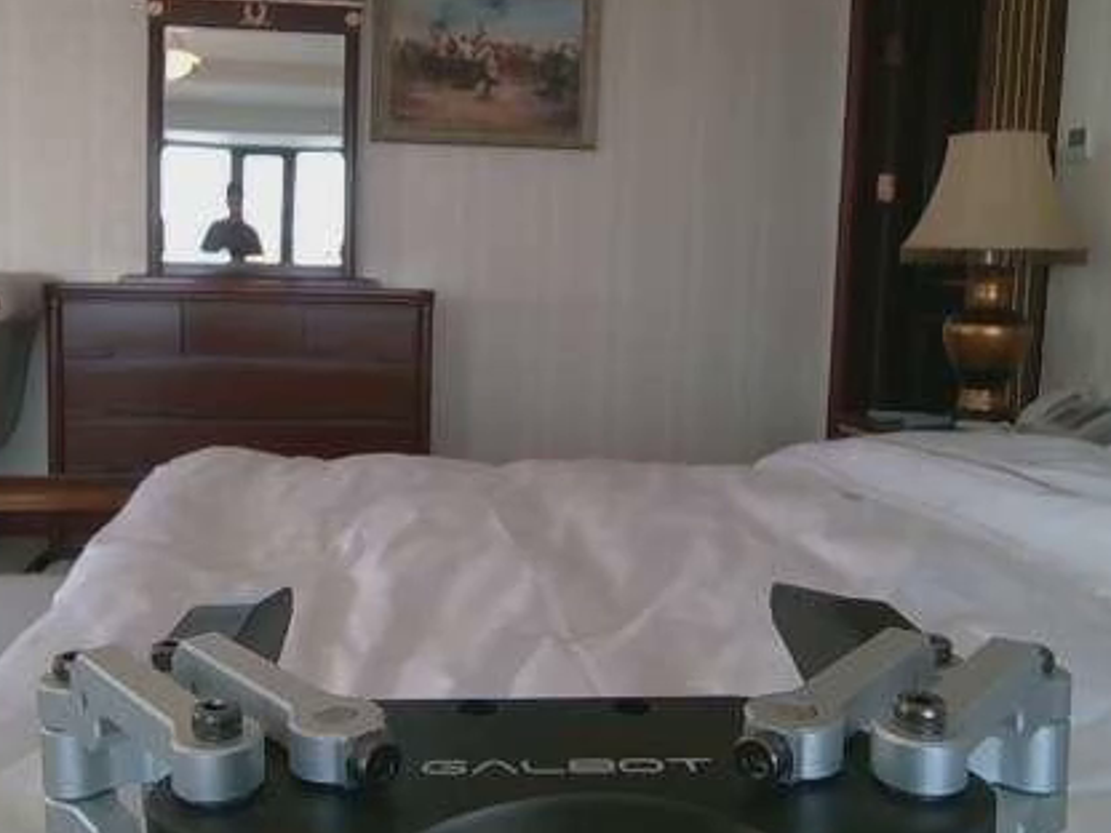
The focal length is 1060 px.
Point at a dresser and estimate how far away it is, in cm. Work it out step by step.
Location: (268, 364)
Endpoints: (50, 378), (429, 370)
Size in pixels = sqrt((429 - 50)^2 + (378 - 370)^2) = 379 px
Actual size ≈ 113.0 cm
Distance from the camera = focal length * actual size / size in pixels = 1060 * 113.0 / 379 = 316.0 cm
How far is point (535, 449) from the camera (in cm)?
386.8
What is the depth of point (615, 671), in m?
0.838
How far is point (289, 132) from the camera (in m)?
3.609
